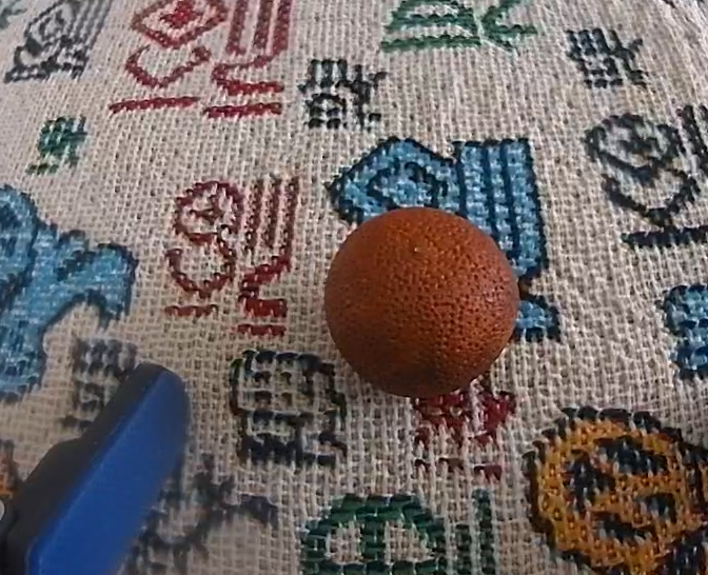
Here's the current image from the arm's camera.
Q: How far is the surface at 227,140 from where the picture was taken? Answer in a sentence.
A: The distance from the camera to the surface at 227,140 comes out to 15.1 centimeters.
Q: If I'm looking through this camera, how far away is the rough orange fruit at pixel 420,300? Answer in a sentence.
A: The z-distance from the camera to the rough orange fruit at pixel 420,300 is 9.6 centimeters.
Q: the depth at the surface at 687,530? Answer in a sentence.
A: From where the picture was taken, the surface at 687,530 is about 9.6 centimeters away.
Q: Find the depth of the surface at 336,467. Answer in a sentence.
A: The surface at 336,467 has a depth from the camera of 11.2 centimeters.
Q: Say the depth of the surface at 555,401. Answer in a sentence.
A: From the lens, the surface at 555,401 is about 11.1 centimeters away.
